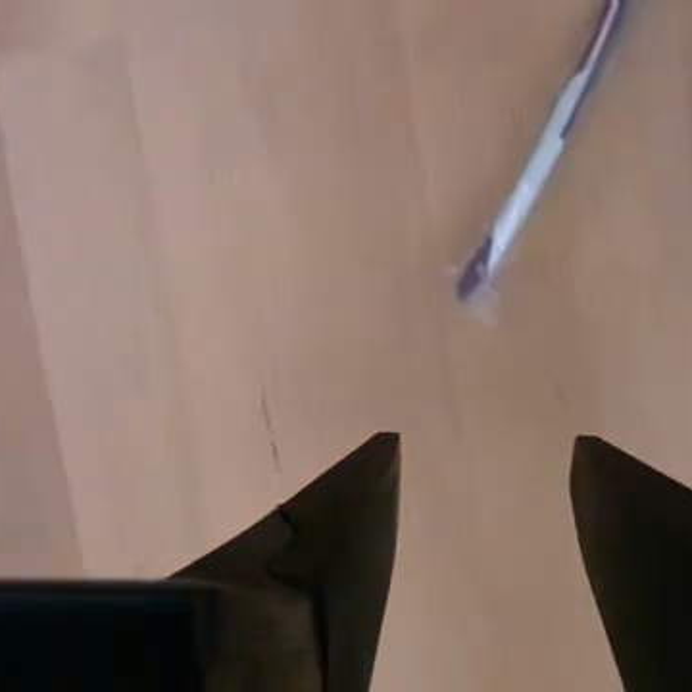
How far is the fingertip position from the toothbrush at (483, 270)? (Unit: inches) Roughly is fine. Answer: It measures 5in.
